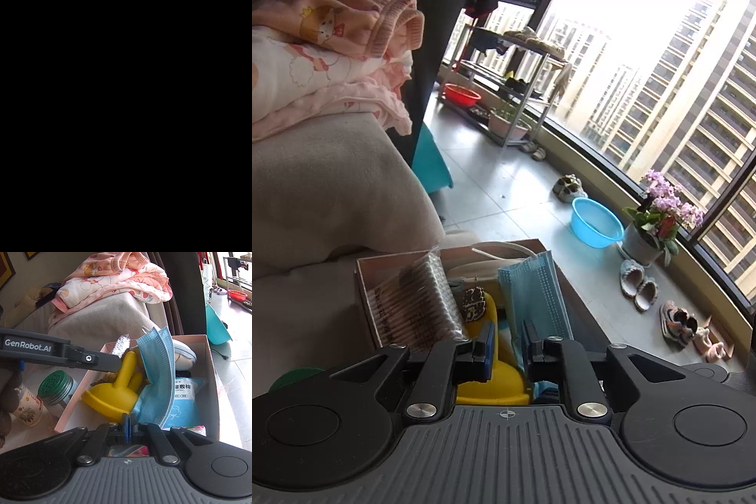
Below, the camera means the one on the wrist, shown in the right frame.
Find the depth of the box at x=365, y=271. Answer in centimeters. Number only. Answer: 22
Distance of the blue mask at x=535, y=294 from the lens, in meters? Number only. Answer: 0.21
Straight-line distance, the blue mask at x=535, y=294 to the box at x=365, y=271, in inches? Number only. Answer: 5
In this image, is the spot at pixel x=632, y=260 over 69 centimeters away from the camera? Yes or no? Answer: Yes.
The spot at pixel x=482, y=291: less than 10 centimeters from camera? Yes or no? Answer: No.
